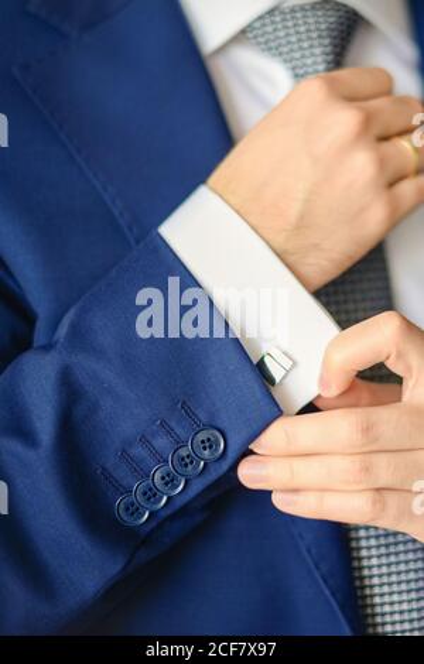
I need the width of the silver cufflink. [millimetres] Tell me briefly.
Roughly 15 millimetres.
What's the length of the vector from the silver cufflink at (274, 366) to the white shirt cuff at (252, 293) in millimetres? Tell me briefly.
33 millimetres or so.
Tell me the distance from the camera to the white shirt cuff. [millimetres] Tell me briefly.
Close to 644 millimetres.
